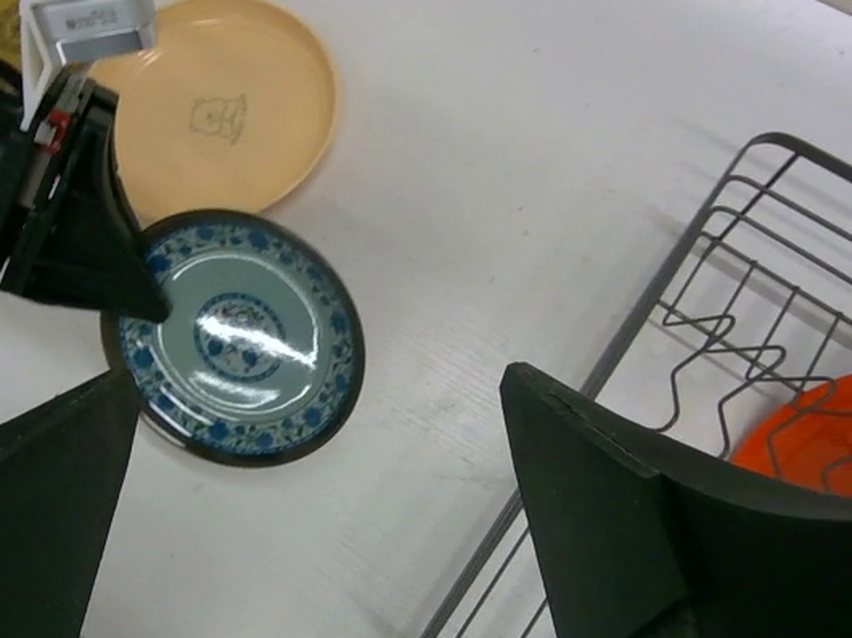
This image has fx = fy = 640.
Q1. How far left or right should I steer the arm to line up with the yellow plate at (229, 106), in metres?
A1. The side-to-side move that centers the gripper on the yellow plate at (229, 106) is 0.080 m to the left.

Q2. What is the depth gap between the gripper fingertips and the rack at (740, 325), along the approach direction only, in metres?
A2. Depth-wise, along the approach, the rack lies in front of the fingers by 0.179 m.

Q3. tcp to the yellow plate at (229, 106) along the approach axis, how far
Answer in metres.
A3. Along where the gripper points, the separation between its tips and the yellow plate at (229, 106) is 0.352 m.

Q4. What is the lateral distance, with direction, from the gripper tips to the rack, in metres?
A4. The off-center distance of the rack from the gripper centerline is 0.279 m to the right.

